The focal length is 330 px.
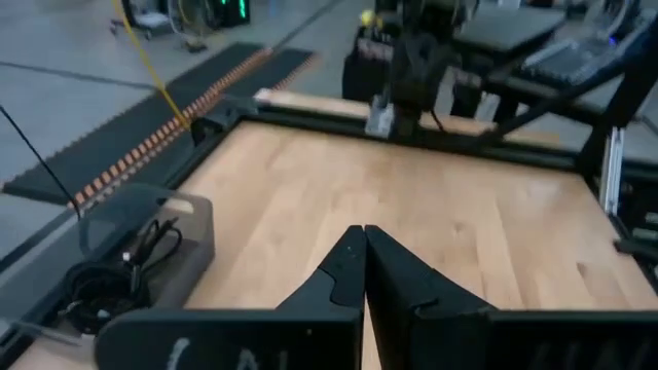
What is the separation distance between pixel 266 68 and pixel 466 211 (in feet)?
10.408

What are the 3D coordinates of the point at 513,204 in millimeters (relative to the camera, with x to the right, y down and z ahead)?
(318, 28, 578)

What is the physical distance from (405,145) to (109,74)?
331.9 centimetres

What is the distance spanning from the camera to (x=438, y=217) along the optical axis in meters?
0.541

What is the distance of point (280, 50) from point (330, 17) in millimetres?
1767

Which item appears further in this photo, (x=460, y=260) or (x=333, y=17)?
(x=333, y=17)

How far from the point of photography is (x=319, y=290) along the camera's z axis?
2.57 inches

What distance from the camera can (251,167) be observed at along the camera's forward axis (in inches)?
24.35

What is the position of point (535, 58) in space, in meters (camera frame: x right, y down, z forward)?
(0.581, -0.371, 0.940)

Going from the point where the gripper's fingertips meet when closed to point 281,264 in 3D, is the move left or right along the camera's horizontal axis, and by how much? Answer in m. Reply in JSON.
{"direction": "left", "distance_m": 0.078}

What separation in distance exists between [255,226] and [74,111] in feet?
8.930

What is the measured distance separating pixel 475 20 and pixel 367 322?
3.536 feet

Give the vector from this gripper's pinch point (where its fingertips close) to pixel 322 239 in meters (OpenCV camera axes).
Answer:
(-0.023, 0.057, 0.379)

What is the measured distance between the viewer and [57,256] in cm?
35.9

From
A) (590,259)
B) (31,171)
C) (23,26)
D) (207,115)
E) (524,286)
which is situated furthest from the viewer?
(23,26)

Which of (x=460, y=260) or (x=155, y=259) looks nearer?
(x=155, y=259)

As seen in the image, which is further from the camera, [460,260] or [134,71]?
[134,71]

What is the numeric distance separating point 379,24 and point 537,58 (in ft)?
2.438

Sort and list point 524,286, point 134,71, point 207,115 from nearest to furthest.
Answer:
1. point 524,286
2. point 207,115
3. point 134,71

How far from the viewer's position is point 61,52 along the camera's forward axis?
3.334 meters

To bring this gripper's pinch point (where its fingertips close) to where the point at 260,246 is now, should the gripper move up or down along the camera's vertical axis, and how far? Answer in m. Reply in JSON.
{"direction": "down", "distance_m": 0.063}

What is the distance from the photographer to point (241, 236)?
485mm

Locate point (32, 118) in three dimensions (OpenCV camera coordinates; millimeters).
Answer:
(-2122, -494, 2338)

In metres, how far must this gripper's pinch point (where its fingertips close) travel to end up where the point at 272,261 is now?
0.364

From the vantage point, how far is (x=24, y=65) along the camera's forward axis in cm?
304.1

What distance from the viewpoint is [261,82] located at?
3.058 metres

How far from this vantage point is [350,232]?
10.0 cm
